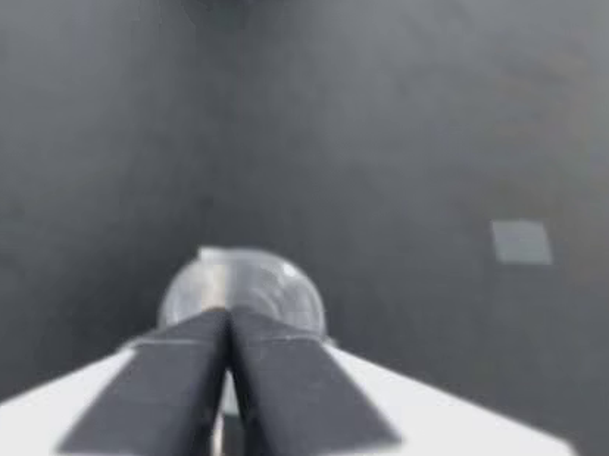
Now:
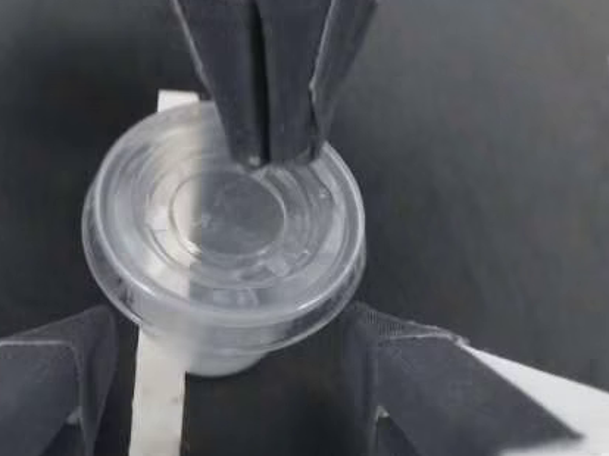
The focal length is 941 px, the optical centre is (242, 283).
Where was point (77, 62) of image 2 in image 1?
[149, 231]
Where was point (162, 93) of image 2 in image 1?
[201, 246]
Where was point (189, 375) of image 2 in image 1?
[223, 416]
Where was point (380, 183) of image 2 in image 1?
[342, 301]
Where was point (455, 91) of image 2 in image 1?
[390, 245]
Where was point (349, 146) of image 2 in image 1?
[322, 279]
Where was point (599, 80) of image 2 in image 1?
[484, 236]
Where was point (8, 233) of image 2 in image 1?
[109, 333]
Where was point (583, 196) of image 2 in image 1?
[474, 307]
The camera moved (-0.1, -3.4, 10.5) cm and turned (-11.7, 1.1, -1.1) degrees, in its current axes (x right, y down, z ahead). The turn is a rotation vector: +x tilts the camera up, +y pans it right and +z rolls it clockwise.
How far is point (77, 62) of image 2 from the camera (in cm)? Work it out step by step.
In image 1: (149, 231)
Lens distortion: small
With the camera's turn undone = (149, 231) rotated by (11.7, -1.1, 1.1) degrees = (130, 31)
Shift in x = 130 - 77 = 53 px
Pixels from centre = 130 - 242 = -112 px
Depth = (focal length * move right - pixels from centre * move ahead) / shift = (941 * (-0.1) - (-112) * 10.5) / 53 = (-94.1 - (-1176)) / 53 = 1081.9 / 53 = 20.4 cm
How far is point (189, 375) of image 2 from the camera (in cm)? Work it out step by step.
In image 1: (223, 416)
Lens distortion: small
With the camera's turn undone = (223, 416) rotated by (11.7, -1.1, 1.1) degrees = (204, 222)
Shift in y = 222 - 375 = -153 px
Pixels from centre = 222 - 283 = -61 px
Depth = (focal length * move down - pixels from centre * move ahead) / shift = (941 * (-3.4) - (-61) * 10.5) / (-153) = (-3199.4 - (-640.5)) / (-153) = -2558.9 / (-153) = 16.7 cm
